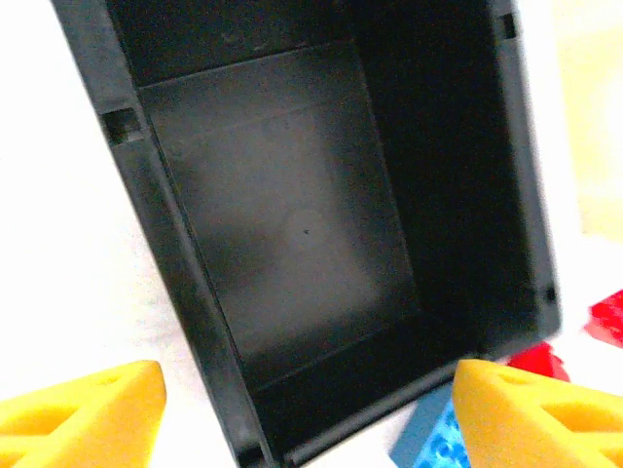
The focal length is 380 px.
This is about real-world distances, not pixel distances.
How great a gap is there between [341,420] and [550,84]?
21.7 cm

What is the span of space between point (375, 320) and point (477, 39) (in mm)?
134

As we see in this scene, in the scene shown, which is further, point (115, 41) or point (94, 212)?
point (94, 212)

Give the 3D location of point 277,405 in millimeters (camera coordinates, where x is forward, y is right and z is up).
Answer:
(169, -12, -75)

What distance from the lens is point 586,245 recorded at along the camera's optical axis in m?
0.229

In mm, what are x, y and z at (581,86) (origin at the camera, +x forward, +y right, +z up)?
(206, 151, 81)

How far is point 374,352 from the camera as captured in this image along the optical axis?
0.184m

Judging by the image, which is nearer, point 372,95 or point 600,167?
point 372,95

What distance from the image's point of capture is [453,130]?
13.8 centimetres

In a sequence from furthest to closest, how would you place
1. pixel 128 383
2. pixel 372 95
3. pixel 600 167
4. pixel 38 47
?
pixel 600 167, pixel 372 95, pixel 38 47, pixel 128 383

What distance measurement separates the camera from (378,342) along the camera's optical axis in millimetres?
191

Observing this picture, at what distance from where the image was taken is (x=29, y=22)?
136 millimetres

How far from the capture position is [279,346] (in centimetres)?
18.3

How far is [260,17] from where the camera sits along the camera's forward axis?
15.6cm

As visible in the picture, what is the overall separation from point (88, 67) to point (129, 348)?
0.122m

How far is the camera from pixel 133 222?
0.512ft

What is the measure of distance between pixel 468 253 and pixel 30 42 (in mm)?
184

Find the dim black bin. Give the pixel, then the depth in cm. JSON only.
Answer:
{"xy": [283, 225], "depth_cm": 17.5}
